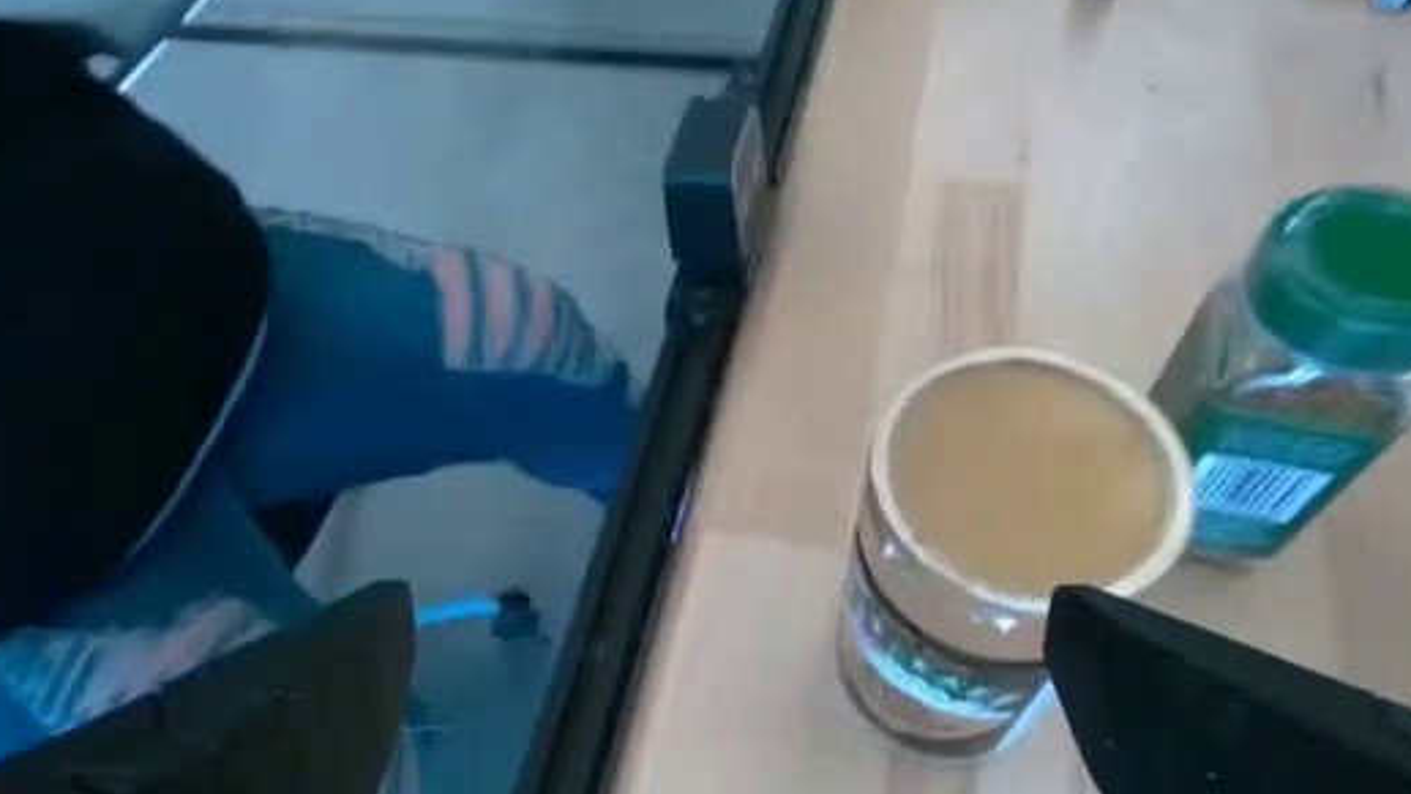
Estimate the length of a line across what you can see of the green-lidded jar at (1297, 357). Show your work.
True size ≈ 5.1 cm
Endpoints: (1215, 289), (1393, 438)
Size in pixels = √((1393 - 1215)² + (438 - 289)²) = 232 px
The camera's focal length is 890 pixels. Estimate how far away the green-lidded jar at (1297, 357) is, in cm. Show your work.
Depth = focal length × true size / size in pixels = 890 × 5.1 / 232 = 19.6 cm
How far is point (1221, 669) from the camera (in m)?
0.080
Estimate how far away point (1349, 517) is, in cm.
26.9
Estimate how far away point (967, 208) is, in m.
0.357
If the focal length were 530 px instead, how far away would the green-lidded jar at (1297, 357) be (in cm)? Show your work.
Depth = focal length × true size / size in pixels = 530 × 5.1 / 232 = 11.7 cm
